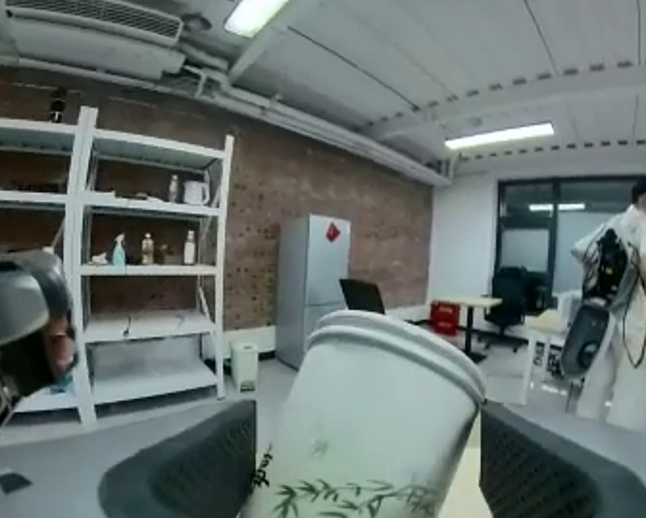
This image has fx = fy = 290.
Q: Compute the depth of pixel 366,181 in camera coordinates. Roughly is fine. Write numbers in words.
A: three hundred ninety-seven centimetres
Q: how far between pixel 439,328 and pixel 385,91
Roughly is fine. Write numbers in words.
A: three hundred fifty-five centimetres
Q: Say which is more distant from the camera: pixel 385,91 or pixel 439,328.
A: pixel 439,328
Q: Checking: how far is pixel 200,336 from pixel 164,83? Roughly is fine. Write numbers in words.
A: two hundred twenty-six centimetres
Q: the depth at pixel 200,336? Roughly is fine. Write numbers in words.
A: two hundred sixty-five centimetres
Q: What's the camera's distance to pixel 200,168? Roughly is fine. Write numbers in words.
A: two hundred fifty-five centimetres
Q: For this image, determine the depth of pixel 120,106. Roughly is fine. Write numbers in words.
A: two hundred thirteen centimetres
